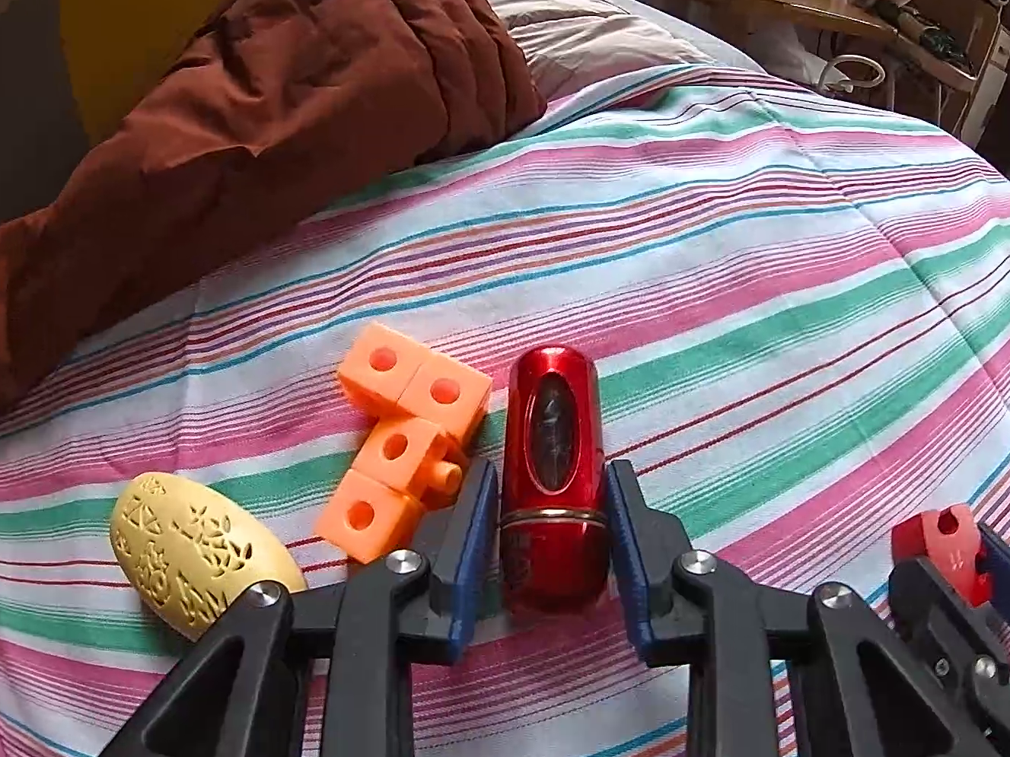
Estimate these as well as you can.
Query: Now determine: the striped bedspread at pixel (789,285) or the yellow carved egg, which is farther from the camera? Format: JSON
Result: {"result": "striped bedspread"}
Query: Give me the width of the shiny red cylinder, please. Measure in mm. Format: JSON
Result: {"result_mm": 24}
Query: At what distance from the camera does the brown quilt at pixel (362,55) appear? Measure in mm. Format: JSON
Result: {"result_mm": 179}
